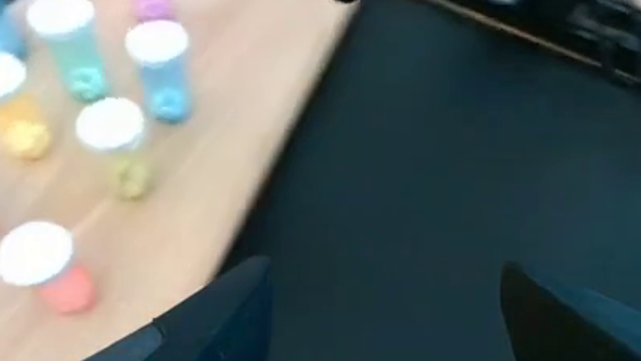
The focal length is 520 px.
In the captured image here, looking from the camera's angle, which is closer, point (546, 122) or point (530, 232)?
point (530, 232)

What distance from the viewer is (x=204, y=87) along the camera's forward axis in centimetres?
33.5

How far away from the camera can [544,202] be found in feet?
1.276

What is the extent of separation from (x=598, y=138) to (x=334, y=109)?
227 mm

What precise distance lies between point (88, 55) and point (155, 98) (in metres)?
0.042

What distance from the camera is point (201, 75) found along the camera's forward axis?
33.8cm

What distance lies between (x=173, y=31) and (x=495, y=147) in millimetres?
258

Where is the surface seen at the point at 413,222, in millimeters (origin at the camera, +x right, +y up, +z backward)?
(66, -30, -364)

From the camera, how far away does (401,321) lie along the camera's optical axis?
0.328 meters

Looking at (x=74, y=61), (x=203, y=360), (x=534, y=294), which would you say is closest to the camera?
(x=203, y=360)

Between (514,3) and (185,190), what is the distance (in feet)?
1.112

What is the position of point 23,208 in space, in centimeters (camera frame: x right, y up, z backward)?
(-15.8, -1.5, -27.9)

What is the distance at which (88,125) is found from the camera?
0.787 ft

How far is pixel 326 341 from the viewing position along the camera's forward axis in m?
0.316

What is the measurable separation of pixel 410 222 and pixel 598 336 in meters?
0.295

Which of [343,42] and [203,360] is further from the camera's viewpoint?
[343,42]

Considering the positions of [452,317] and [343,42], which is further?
[343,42]

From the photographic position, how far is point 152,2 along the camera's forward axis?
13.36 inches

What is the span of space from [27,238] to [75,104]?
12.6cm

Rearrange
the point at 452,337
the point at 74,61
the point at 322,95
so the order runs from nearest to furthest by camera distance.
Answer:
the point at 74,61, the point at 452,337, the point at 322,95

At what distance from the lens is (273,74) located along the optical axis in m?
0.348

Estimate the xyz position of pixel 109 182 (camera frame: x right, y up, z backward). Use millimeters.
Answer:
(-119, -2, -294)

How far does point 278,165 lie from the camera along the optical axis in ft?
1.209
